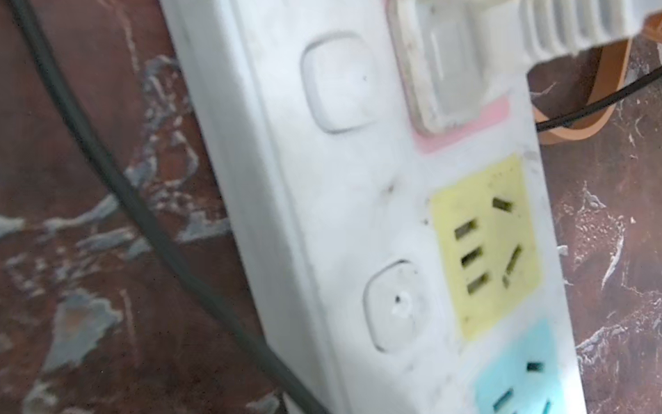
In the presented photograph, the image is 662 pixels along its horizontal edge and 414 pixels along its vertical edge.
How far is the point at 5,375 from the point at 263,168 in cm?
5.4

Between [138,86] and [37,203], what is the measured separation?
0.089 ft

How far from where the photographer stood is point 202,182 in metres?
0.102

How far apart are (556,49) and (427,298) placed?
2.03 inches

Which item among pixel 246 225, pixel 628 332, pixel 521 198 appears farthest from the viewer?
pixel 628 332

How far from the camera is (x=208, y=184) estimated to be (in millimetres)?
103

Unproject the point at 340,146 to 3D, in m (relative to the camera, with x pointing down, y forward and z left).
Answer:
(-0.010, 0.086, -0.002)

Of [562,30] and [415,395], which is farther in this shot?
[415,395]

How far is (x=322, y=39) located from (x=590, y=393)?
0.657ft

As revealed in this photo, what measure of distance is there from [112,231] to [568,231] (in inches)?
6.93

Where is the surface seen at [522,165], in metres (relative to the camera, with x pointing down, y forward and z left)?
(-0.010, 0.116, -0.049)

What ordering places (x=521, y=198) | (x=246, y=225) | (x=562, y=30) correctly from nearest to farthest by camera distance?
(x=562, y=30)
(x=246, y=225)
(x=521, y=198)

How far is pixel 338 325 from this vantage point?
8.6 cm

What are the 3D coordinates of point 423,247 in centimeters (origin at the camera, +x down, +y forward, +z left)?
(0.8, 9.7, -2.0)

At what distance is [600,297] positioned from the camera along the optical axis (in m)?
0.211

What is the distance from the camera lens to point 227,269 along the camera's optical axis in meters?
0.105

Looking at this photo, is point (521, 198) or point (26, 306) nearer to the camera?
point (26, 306)

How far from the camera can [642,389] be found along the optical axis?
0.786ft

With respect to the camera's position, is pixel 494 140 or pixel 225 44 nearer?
pixel 225 44

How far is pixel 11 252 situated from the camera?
0.274ft

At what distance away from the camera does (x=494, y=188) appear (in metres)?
0.110

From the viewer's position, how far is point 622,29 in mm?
66

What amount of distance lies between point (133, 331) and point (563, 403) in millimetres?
112
